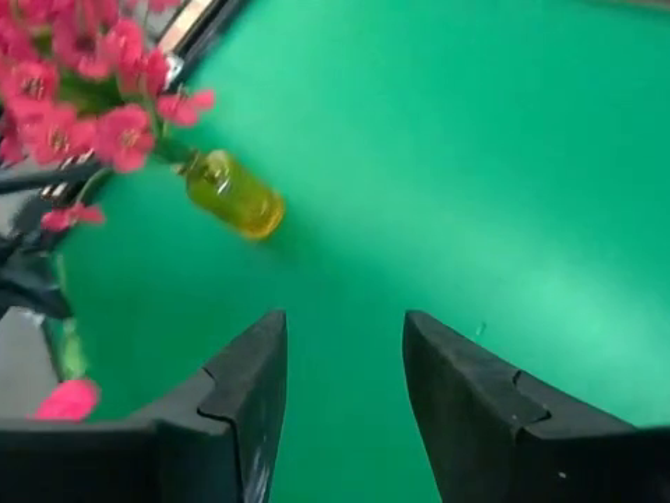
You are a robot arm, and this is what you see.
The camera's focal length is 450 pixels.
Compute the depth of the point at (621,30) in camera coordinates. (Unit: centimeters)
The point at (621,30) sits about 40.6 centimeters away.
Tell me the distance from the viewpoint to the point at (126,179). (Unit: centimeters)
Close to 71.7 centimeters.
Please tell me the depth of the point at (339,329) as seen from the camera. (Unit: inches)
The point at (339,329) sits about 16.8 inches away.
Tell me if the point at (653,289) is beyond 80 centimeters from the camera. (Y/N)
N
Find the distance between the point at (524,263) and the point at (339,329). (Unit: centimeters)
My estimate is 16.9 centimeters.
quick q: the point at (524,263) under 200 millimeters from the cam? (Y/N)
N
